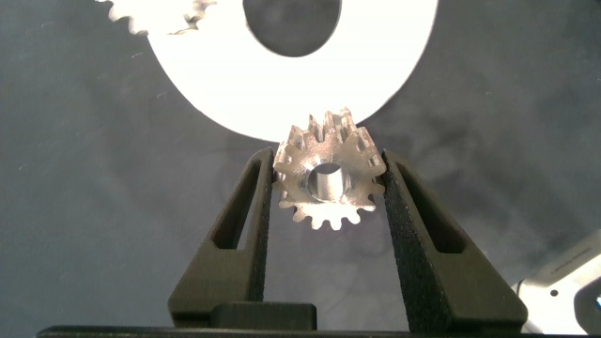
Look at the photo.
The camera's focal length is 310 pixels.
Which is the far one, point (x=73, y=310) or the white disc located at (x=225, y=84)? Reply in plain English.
Point (x=73, y=310).

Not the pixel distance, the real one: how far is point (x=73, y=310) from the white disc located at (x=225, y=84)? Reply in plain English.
That's roughly 0.205 metres.

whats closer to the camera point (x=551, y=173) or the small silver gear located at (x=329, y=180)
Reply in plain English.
The small silver gear located at (x=329, y=180) is nearer.

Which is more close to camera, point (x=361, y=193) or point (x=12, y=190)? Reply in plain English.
Point (x=361, y=193) is closer to the camera.

